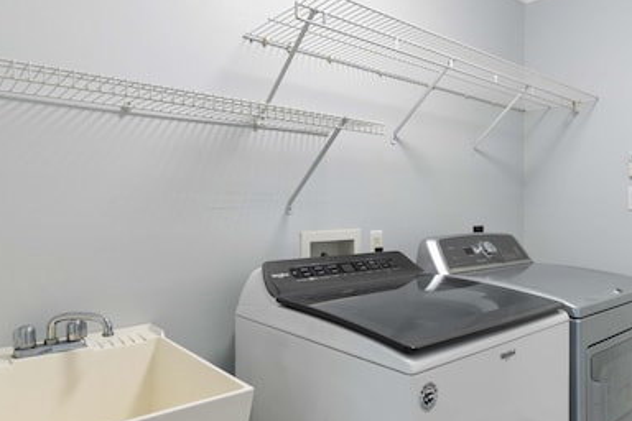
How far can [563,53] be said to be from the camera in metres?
2.66

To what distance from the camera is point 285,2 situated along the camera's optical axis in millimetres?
1779

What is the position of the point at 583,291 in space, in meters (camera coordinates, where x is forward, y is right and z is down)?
(1.55, 0.94, 0.29)

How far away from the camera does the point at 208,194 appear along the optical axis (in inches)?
62.8

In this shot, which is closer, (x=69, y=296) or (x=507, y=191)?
(x=69, y=296)

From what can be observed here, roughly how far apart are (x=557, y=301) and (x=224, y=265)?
3.64 feet

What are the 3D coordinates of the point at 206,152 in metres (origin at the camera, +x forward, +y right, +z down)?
(1.59, -0.36, -0.20)

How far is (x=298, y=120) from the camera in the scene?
1.68m

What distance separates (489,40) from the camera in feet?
8.59

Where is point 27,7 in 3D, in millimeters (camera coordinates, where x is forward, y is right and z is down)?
(1304, -756, -538)

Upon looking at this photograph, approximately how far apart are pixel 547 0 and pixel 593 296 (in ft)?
6.81

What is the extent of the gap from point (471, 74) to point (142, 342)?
1945 mm

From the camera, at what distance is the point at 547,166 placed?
2719 millimetres

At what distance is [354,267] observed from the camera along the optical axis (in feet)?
5.51

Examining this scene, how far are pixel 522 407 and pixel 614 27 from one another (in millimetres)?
2257

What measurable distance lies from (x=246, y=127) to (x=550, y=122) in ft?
6.54

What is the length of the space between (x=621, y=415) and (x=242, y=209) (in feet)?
5.05

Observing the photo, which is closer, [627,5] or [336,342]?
[336,342]

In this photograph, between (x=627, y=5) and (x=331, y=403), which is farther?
(x=627, y=5)

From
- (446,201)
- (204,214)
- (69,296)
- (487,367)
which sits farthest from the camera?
(446,201)

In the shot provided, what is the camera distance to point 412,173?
2213 millimetres

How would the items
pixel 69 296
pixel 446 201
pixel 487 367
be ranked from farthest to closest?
pixel 446 201
pixel 69 296
pixel 487 367

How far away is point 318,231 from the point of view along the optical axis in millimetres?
1853
